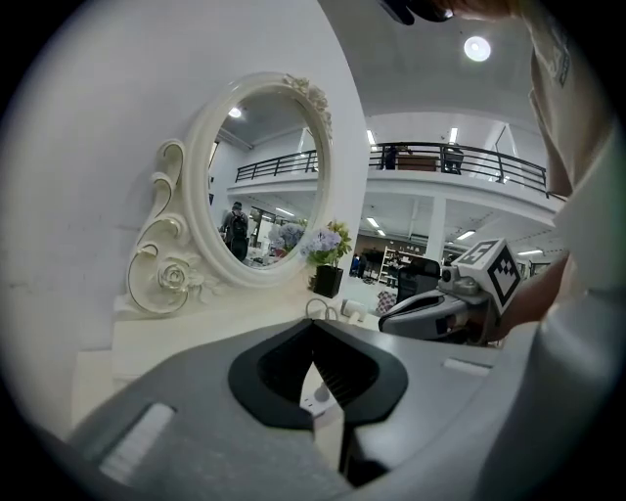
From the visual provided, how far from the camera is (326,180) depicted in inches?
24.22

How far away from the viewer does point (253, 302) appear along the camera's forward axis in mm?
395

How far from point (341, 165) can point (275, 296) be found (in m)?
0.682

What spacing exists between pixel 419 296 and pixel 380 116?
549.1cm

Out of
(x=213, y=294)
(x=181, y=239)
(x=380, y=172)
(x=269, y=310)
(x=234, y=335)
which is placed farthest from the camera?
(x=380, y=172)

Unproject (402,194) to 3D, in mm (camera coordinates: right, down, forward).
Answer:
(1849, -1151, 2745)

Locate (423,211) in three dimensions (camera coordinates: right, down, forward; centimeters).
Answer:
(277.1, -94.5, 323.0)

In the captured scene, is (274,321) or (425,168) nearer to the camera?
(274,321)

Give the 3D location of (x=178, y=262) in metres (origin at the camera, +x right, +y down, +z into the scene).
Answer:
(-0.253, 0.026, 0.216)

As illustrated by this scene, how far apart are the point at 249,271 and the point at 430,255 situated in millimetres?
2954

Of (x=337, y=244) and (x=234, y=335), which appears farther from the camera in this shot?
(x=337, y=244)

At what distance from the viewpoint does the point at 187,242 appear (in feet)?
0.750

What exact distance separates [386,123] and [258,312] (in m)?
5.676

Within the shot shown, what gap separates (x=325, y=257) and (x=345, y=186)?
0.484m

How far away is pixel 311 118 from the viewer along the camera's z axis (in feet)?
1.524

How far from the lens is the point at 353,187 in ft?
3.002

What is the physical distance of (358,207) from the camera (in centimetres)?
110.3

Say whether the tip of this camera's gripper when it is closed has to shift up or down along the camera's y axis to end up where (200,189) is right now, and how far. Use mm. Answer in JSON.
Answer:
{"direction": "up", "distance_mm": 165}

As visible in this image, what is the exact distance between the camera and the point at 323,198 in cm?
62.2

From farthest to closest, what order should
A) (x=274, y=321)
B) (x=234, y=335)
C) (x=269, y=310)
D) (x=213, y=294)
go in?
(x=269, y=310) > (x=274, y=321) > (x=213, y=294) > (x=234, y=335)

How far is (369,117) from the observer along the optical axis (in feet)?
11.529

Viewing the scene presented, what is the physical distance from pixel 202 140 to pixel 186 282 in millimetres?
276

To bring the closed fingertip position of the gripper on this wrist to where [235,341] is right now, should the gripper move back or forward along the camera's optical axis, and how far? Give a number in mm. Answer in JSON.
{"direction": "back", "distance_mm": 46}

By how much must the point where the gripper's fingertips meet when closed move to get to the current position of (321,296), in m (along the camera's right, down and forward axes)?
(0.019, 0.151, 0.494)

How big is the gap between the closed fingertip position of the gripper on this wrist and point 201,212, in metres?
0.286

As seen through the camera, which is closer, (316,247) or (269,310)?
(269,310)

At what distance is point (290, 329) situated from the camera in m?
0.089
